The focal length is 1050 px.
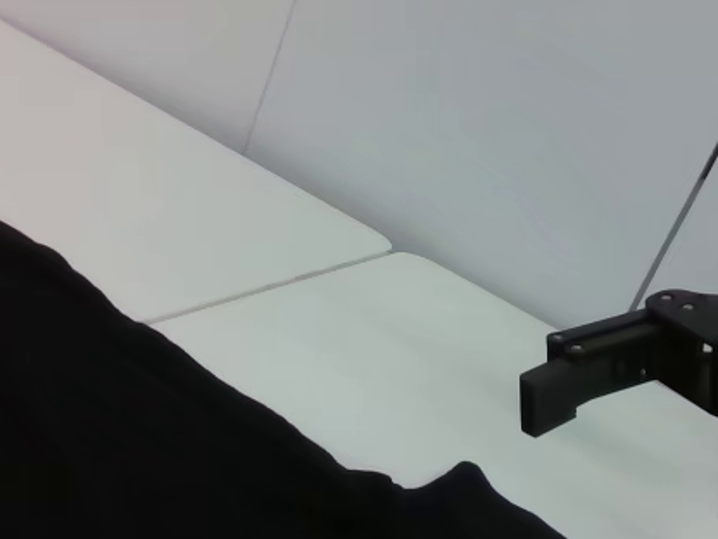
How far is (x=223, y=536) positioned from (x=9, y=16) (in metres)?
0.753

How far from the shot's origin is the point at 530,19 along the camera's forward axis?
2.722 feet

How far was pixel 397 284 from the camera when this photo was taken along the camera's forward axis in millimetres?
806

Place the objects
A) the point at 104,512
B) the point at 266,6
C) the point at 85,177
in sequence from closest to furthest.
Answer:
1. the point at 104,512
2. the point at 85,177
3. the point at 266,6

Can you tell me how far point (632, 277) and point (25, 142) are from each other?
469 mm

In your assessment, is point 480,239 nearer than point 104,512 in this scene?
No

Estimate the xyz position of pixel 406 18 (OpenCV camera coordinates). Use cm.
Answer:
(3.9, -20.4, 87.3)

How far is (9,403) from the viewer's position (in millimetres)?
465

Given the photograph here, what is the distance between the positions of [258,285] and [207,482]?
9.88 inches

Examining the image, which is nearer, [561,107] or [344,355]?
[344,355]

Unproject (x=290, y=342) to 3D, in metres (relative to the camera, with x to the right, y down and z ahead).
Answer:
(-0.042, 0.045, 0.639)

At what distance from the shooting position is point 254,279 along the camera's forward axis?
709mm

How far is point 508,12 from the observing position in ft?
2.743

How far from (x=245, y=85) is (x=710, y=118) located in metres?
0.399

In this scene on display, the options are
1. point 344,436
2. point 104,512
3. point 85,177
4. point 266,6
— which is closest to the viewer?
point 104,512

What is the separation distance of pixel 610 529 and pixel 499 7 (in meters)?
0.439

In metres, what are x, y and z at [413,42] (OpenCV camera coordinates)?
(0.045, -0.185, 0.874)

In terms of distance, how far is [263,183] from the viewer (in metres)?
0.898

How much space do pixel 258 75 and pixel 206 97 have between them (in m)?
0.058

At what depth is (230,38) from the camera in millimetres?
945

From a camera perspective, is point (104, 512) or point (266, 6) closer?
point (104, 512)

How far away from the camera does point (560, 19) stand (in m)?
0.820

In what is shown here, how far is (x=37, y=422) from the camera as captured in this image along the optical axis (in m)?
0.460
